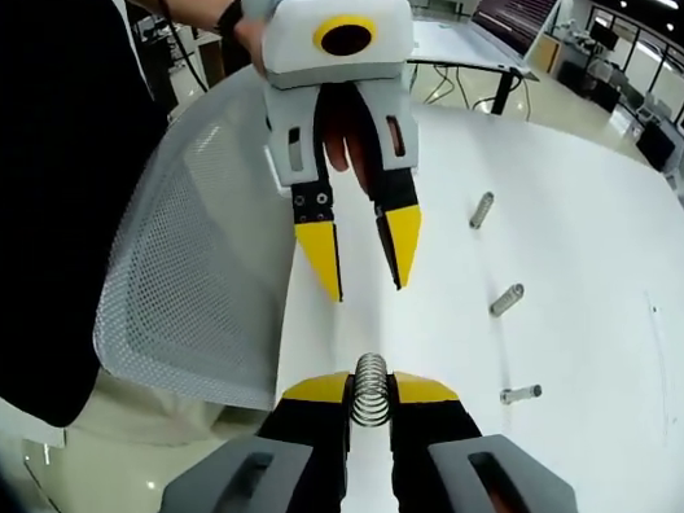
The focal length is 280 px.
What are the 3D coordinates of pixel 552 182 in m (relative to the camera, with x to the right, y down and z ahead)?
(0.375, -0.136, 0.374)

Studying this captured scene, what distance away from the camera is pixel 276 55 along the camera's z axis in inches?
4.04

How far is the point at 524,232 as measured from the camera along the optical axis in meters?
0.318

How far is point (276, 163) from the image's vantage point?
14.3 cm

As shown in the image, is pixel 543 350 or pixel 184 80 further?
pixel 184 80

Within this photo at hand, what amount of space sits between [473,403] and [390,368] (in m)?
0.092

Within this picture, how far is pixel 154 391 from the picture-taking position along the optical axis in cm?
17.6

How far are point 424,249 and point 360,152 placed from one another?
180mm

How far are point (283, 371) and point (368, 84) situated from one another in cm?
25.1

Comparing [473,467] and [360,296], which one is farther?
[360,296]

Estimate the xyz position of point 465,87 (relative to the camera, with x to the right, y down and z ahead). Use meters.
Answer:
(1.189, -1.690, 2.144)

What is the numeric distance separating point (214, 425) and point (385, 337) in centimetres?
24.0

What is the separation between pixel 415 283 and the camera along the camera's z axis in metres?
0.291

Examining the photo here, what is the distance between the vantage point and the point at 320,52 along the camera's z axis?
0.335 ft

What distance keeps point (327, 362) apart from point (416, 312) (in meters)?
0.104

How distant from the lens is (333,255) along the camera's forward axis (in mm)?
149

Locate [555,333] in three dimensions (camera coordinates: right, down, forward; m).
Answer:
(0.247, 0.092, 0.241)

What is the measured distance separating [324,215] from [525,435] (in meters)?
0.284

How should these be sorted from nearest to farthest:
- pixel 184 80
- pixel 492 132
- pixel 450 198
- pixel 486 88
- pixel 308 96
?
pixel 308 96 → pixel 450 198 → pixel 492 132 → pixel 486 88 → pixel 184 80

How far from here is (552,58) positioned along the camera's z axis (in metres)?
2.531

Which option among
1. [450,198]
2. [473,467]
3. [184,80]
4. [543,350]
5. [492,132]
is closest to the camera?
[473,467]

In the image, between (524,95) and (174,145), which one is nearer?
(174,145)

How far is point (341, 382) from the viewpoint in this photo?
0.101 meters
